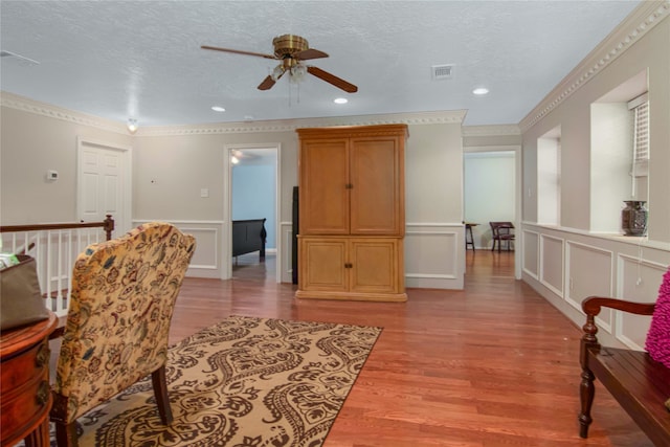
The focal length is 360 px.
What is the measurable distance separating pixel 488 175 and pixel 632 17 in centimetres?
767

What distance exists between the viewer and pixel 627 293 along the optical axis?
2594mm

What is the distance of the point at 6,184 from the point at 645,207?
6360mm

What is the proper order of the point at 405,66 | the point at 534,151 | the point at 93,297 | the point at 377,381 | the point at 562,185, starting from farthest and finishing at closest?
the point at 534,151 > the point at 562,185 > the point at 405,66 > the point at 377,381 > the point at 93,297

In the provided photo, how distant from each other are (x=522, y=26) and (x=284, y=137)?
361 centimetres

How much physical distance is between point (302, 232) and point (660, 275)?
3.40m

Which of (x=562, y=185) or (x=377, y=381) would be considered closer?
(x=377, y=381)

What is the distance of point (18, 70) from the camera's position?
3459 millimetres

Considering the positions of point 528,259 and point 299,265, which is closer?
point 299,265

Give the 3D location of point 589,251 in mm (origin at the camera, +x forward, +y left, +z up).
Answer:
(3230, -2271, -252)

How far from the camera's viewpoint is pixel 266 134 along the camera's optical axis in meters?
5.57

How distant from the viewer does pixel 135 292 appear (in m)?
1.48

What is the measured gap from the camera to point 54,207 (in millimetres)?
4758

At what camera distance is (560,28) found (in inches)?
102

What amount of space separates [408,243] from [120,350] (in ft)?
13.5

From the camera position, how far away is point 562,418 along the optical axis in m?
1.90

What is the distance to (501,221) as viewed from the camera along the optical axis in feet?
31.9

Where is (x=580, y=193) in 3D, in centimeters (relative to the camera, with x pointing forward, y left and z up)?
(344, -233, 29)

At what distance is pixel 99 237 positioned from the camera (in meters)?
4.55

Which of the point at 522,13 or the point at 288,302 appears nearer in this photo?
the point at 522,13

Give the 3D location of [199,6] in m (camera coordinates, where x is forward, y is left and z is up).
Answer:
(2.37, 0.89, 1.41)

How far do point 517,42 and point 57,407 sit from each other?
11.5ft

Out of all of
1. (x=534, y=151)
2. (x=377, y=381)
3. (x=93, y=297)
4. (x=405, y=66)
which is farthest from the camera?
(x=534, y=151)
